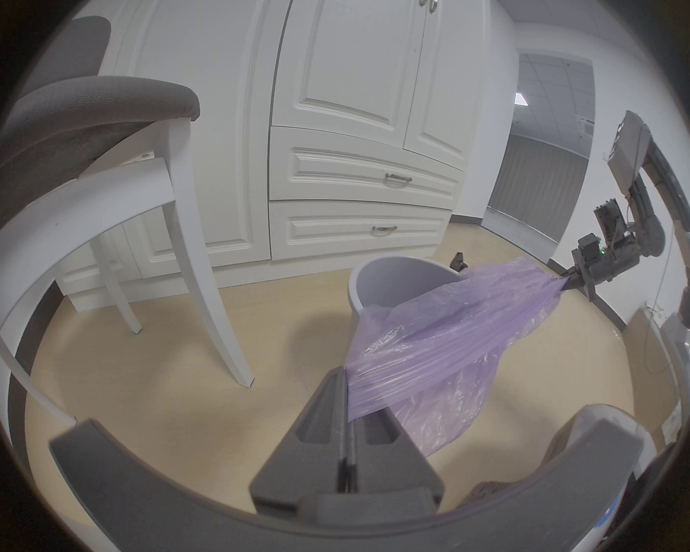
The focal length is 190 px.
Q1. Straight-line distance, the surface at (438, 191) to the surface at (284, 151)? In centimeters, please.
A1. ~59 centimeters.

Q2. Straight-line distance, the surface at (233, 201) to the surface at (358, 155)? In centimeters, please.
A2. ~36 centimeters.

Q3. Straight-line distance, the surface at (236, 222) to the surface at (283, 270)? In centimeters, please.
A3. ~22 centimeters.

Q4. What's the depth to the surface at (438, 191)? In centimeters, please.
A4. ~67 centimeters.

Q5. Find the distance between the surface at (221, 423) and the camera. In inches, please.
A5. ~9 inches.

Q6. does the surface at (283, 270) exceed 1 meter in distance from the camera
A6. No.

